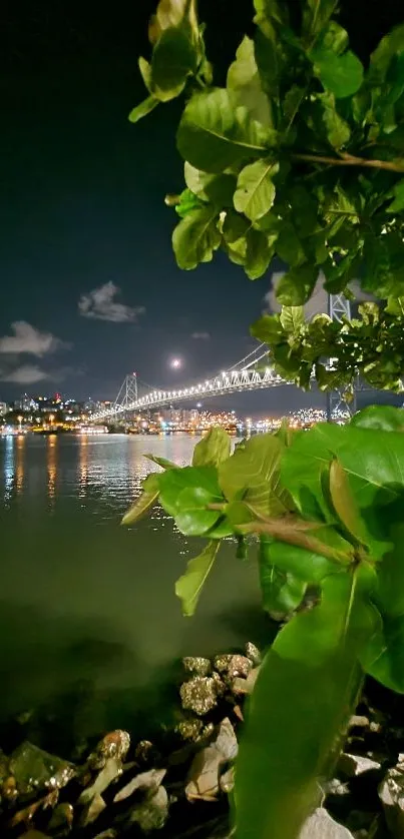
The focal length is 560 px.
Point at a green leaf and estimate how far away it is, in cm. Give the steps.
Location: (219, 133)
Edge pixels: (180, 121), (267, 148)
Size in pixels = √((267 − 180)² + (148 − 121)²) = 91 px
Physical size ≈ 18.0 cm
Depth = focal length × physical size ÷ size in pixels = 560 × 18.0 ÷ 91 = 110.8 cm
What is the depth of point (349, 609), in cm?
92.7
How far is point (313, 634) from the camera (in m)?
0.912
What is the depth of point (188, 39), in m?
1.129
